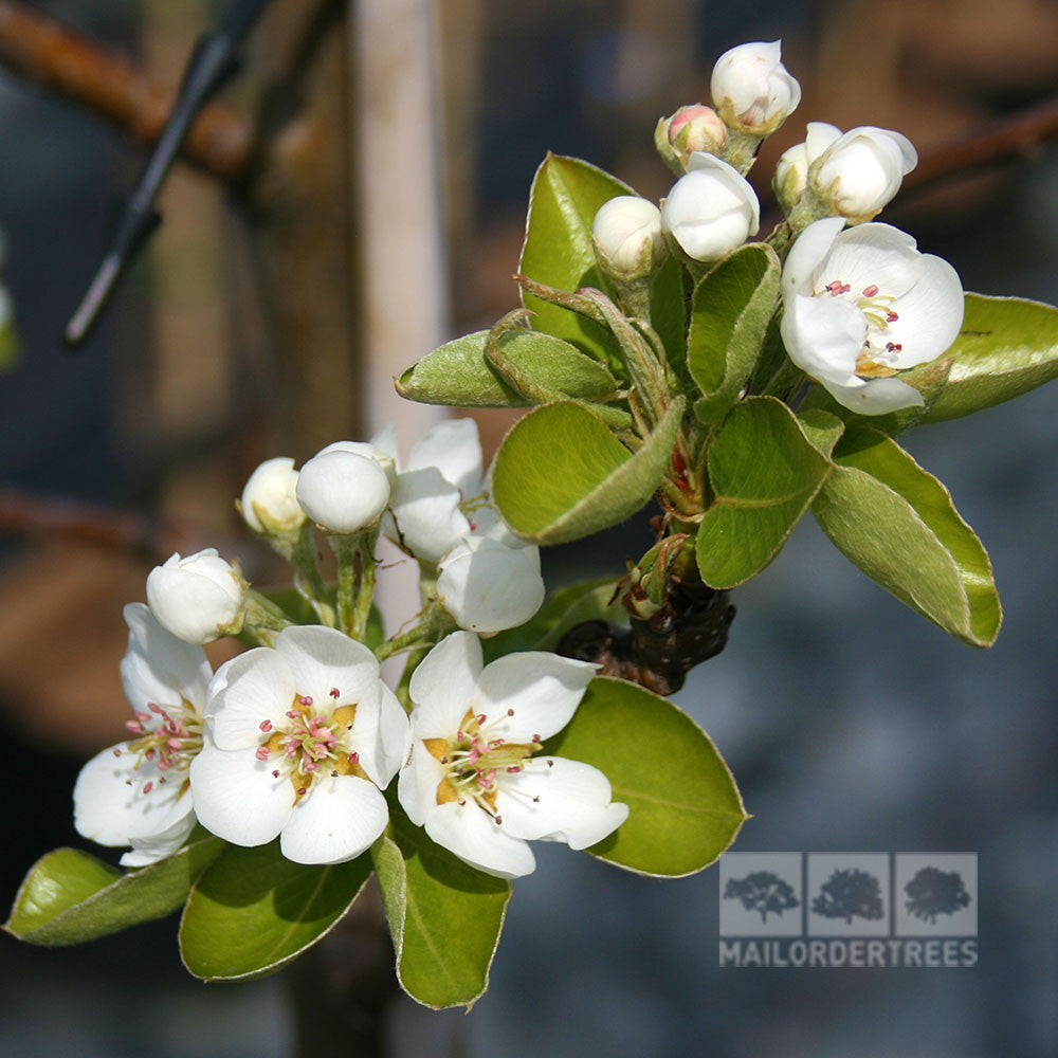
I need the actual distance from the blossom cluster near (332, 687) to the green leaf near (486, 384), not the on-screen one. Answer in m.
approx. 0.045 metres
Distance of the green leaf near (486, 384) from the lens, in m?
approx. 0.237 metres
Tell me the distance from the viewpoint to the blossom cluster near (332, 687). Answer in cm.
approx. 24.4 centimetres
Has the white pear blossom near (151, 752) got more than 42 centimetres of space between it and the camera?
no
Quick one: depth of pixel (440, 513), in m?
approx. 0.259 metres
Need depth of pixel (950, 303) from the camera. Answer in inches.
approx. 9.4 inches
